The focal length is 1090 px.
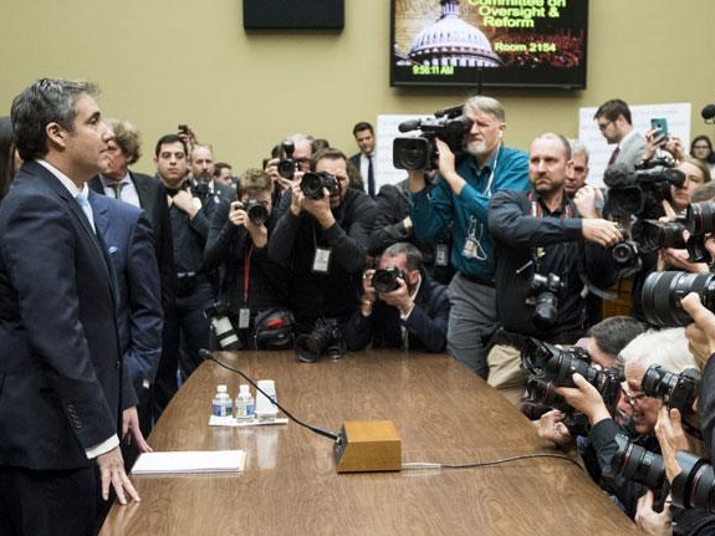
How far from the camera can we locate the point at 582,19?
8.38 metres

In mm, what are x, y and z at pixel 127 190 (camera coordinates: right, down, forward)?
(-946, -318, 4529)

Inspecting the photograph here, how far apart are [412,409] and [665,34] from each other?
6452 millimetres

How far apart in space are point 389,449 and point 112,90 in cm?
656

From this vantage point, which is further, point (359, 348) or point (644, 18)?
point (644, 18)

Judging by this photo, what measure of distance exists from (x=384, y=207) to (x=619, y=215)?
2.74m

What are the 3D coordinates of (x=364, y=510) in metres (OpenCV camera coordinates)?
(0.01, 0.47, 2.11)

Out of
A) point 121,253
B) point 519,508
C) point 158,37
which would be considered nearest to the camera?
point 519,508

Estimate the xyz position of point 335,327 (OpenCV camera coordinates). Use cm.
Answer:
(-8, 21, 379)

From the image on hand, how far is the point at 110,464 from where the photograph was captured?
7.32ft

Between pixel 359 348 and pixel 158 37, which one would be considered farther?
pixel 158 37

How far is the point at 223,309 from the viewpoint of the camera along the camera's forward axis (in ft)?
13.5

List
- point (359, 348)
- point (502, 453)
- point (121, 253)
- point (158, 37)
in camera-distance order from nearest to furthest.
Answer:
point (502, 453)
point (121, 253)
point (359, 348)
point (158, 37)

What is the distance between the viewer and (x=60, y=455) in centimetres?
229

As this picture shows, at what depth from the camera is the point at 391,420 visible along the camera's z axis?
9.26 ft

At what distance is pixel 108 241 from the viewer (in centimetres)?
325

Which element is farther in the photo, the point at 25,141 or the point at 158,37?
the point at 158,37

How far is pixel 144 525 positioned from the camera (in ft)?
6.70

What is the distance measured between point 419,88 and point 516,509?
6.69m

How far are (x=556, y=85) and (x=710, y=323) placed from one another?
6945 millimetres

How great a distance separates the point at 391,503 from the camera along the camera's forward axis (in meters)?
2.15

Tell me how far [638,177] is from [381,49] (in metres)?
5.58

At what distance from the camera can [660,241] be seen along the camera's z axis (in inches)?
91.6
